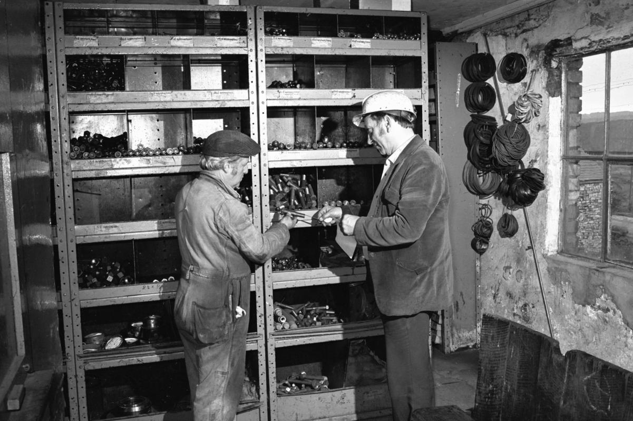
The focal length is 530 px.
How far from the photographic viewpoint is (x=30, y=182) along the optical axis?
2.02 meters

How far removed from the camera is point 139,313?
4.02 metres

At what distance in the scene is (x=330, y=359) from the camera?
4.18 meters

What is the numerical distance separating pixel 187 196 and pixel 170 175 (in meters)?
1.50

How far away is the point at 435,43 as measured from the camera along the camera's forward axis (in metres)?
4.65

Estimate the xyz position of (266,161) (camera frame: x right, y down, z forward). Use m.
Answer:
(-0.32, -0.32, 3.40)

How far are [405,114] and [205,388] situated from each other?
172 centimetres

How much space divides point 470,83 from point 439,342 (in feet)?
7.90

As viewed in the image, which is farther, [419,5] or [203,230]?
[419,5]

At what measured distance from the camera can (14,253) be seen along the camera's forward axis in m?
1.56

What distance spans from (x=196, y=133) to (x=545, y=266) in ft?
9.71

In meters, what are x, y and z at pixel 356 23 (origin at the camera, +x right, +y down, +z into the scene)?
(0.29, -1.39, 3.90)

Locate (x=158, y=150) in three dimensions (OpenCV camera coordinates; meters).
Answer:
(-1.03, -0.39, 3.42)

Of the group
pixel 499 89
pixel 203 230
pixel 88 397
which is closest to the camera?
pixel 203 230

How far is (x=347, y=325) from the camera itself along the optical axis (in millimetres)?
3635

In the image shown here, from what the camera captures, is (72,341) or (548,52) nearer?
(72,341)

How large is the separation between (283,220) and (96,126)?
6.08 feet

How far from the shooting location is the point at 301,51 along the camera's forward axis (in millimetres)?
3438

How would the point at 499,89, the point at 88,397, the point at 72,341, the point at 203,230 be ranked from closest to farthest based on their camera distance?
the point at 203,230, the point at 72,341, the point at 88,397, the point at 499,89

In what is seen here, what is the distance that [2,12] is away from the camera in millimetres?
1707

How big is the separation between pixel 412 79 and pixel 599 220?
1.72 meters

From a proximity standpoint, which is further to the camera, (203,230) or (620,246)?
(620,246)

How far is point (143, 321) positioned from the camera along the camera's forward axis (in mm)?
3666
